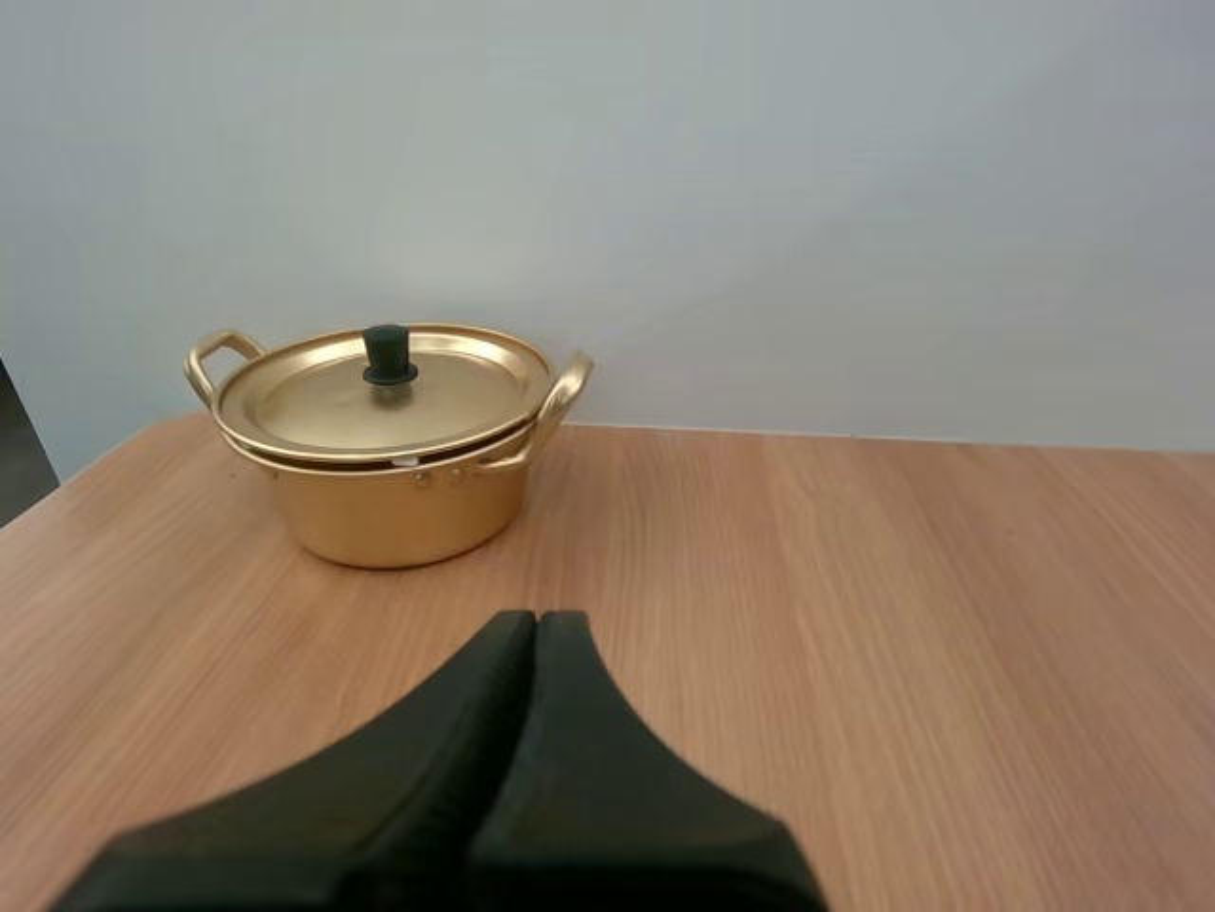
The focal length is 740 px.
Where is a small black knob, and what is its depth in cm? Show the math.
Pixel: (390, 350)
Endpoints: (390, 325), (390, 386)
Apparent size = 386 − 325 = 61 px
Real size ≈ 3.0 cm
Distance from the camera = focal length × real size ÷ apparent size = 740 × 3.0 ÷ 61 = 36.4 cm
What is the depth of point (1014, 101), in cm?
38.9
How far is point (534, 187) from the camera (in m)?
0.428
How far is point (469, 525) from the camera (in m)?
0.362
